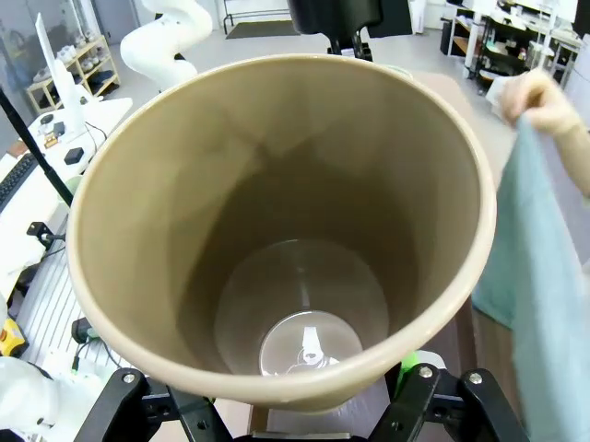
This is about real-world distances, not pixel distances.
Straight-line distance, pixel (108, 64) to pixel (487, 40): 3.73 metres.
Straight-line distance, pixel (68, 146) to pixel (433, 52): 3.43 metres.
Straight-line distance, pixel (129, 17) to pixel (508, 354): 5.44 metres.
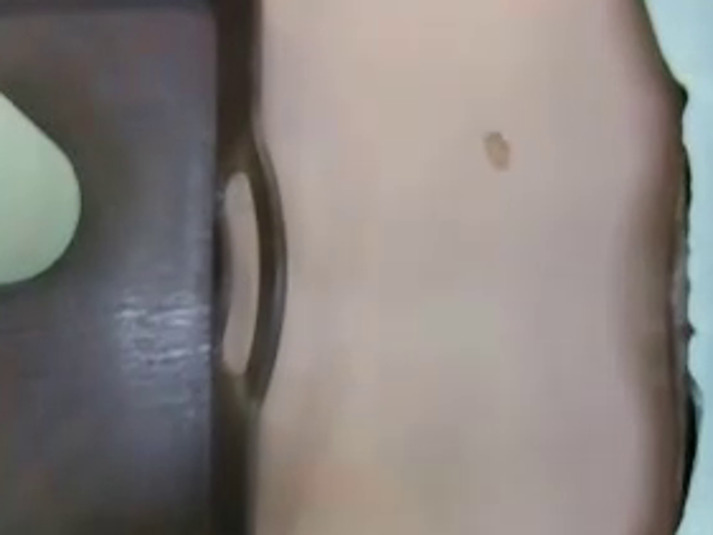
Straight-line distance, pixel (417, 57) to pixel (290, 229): 0.10 metres.
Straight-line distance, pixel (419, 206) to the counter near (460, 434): 0.10 metres.
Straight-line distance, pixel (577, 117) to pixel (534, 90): 0.02 metres.
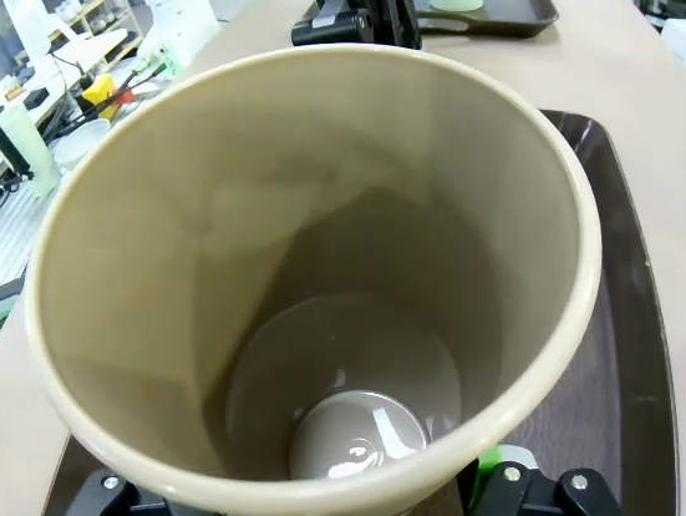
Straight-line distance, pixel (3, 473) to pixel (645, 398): 0.37 metres.
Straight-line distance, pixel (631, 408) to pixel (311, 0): 0.63 metres.
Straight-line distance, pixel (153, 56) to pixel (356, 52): 0.84 metres.
